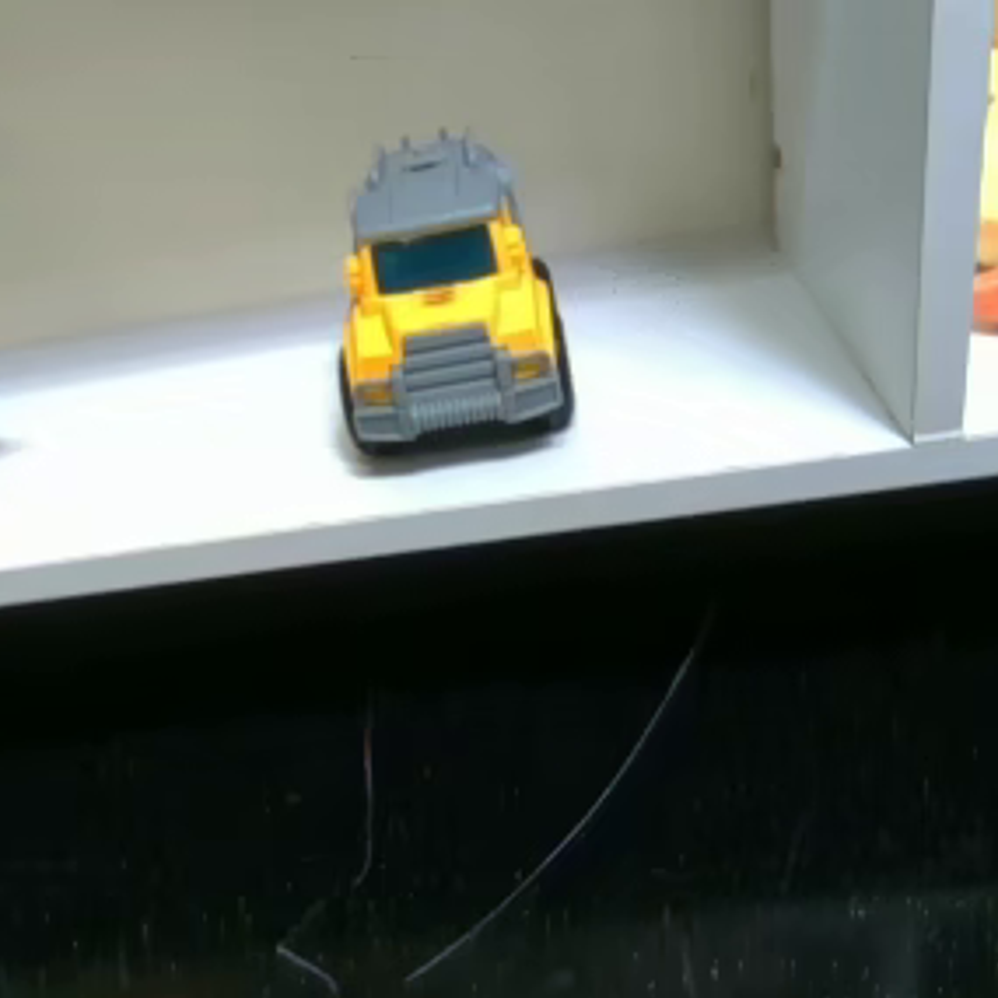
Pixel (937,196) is 0.056 m above the shelf.
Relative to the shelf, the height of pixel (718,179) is 0.018 m.
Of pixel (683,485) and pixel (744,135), pixel (744,135) is higher.
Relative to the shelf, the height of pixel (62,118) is 0.082 m.
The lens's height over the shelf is 0.143 m.
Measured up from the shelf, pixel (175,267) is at 0.021 m.
